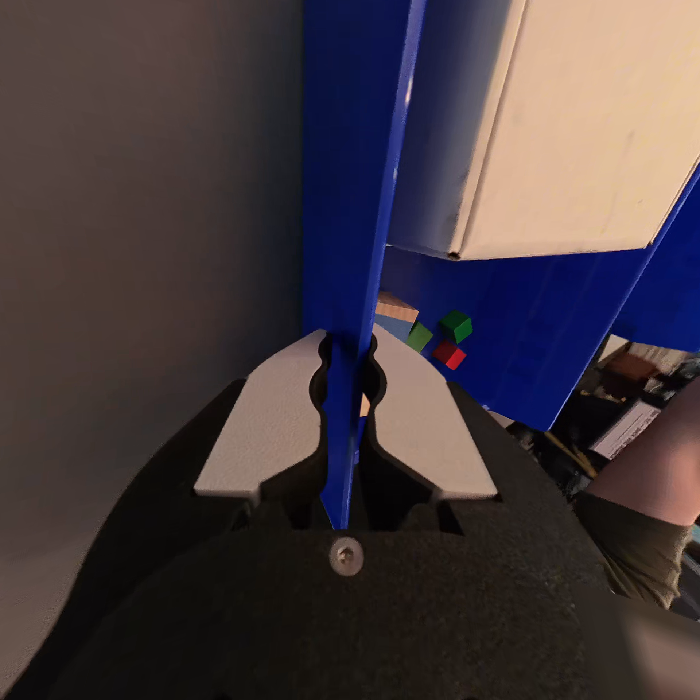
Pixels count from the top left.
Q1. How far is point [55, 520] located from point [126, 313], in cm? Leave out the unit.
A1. 15.1

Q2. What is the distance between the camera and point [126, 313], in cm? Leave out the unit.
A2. 15.2

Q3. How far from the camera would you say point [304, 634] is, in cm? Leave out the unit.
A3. 4.1

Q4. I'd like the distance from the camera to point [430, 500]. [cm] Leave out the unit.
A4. 6.3

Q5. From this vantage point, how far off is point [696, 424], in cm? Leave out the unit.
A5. 44.0

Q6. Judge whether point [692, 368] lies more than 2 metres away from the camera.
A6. Yes.

